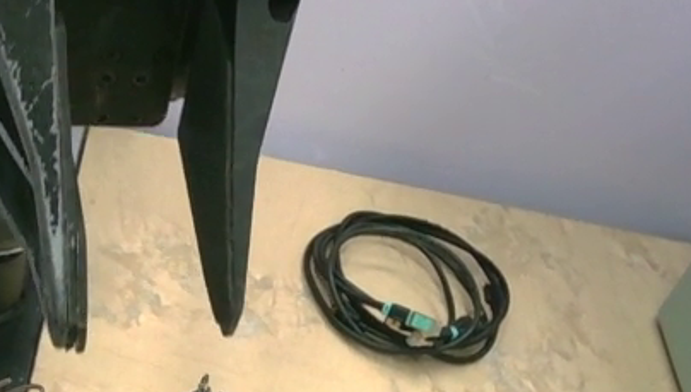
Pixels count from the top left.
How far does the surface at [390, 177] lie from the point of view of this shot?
32.2 inches
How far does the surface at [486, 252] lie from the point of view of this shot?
29.5 inches
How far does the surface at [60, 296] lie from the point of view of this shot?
6.2 inches
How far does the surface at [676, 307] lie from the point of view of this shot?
28.4 inches
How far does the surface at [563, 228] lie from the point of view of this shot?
32.8 inches
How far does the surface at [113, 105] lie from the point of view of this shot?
8.4 inches
